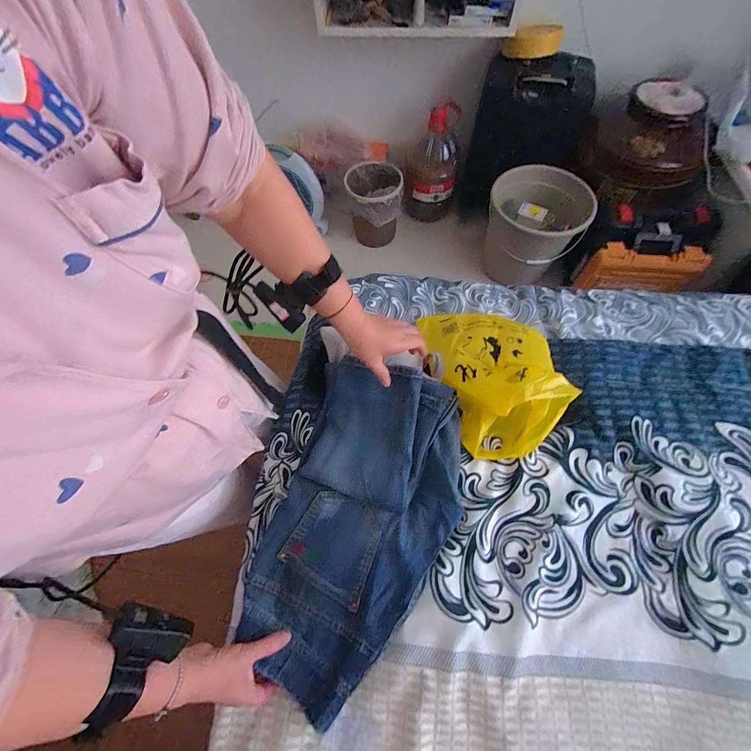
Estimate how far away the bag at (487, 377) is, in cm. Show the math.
Edge pixels: (462, 313), (523, 457)
Actual span: about 26.0 cm
Apparent span = sqrt((523 - 462)^2 + (457 - 313)^2) = 156 px
Focal length: about 330 px
Distance from the camera = focal length * actual span / apparent span = 330 * 26.0 / 156 = 55.0 cm
